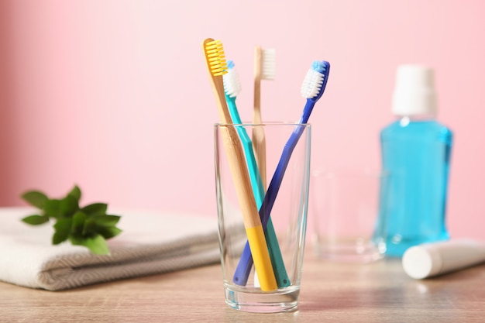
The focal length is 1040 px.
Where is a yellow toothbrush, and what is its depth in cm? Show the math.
Position in the image: (238, 166)
Endpoints: (208, 38), (268, 289)
Apparent size = sqrt((268 - 208)^2 + (289 - 38)^2) = 258 px
Real size: about 18.3 cm
Depth = focal length * real size / apparent size = 1040 * 18.3 / 258 = 73.8 cm
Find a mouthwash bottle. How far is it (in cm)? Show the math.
Position in the image: (415, 164)
Endpoints: (401, 255), (417, 65)
Apparent size = sqrt((417 - 401)^2 + (255 - 65)^2) = 191 px
Real size: about 18.9 cm
Depth = focal length * real size / apparent size = 1040 * 18.9 / 191 = 102.9 cm
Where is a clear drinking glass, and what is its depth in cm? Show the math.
Position in the image: (268, 203)
Endpoints: (262, 311), (263, 124)
Apparent size = sqrt((263 - 262)^2 + (311 - 124)^2) = 187 px
Real size: about 13.5 cm
Depth = focal length * real size / apparent size = 1040 * 13.5 / 187 = 75.1 cm
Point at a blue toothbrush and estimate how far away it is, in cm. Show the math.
Position in the image: (257, 190)
Endpoints: (229, 60), (279, 286)
Apparent size = sqrt((279 - 229)^2 + (286 - 60)^2) = 231 px
Real size: about 16.7 cm
Depth = focal length * real size / apparent size = 1040 * 16.7 / 231 = 75.2 cm
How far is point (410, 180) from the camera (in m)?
1.030
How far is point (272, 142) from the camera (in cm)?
74.7
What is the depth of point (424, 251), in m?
0.901
